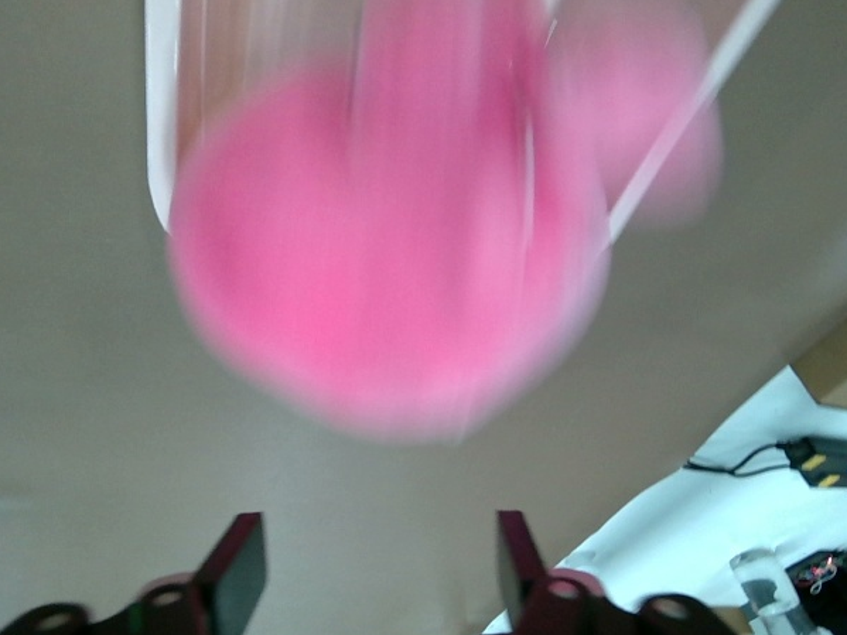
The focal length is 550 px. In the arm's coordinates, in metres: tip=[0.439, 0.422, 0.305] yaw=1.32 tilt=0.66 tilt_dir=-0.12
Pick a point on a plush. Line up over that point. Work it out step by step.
Plush: pixel (389, 239)
Spot straight below the gripper: (357, 228)
Error right in the picture ≈ 0.016 m
Error up in the picture ≈ -0.006 m
Picture right, in the arm's axes = (cos(yaw), sin(yaw)) = (cos(1.32), sin(1.32)) = (0.248, 0.969)
Picture up, in the arm's axes = (-sin(yaw), cos(yaw)) = (-0.969, 0.248)
Move = error right × picture right + error up × picture up = 0.016 × (0.248, 0.969) + (-0.006) × (-0.969, 0.248) = (0.010, 0.014) m
New position = tip + move = (0.439, 0.422) + (0.010, 0.014) = (0.449, 0.436) m
Distance to move = √(0.010² + 0.014²) = 0.017 m
Lined up already (within 0.02 m)? 0.017 < 0.02, so yes
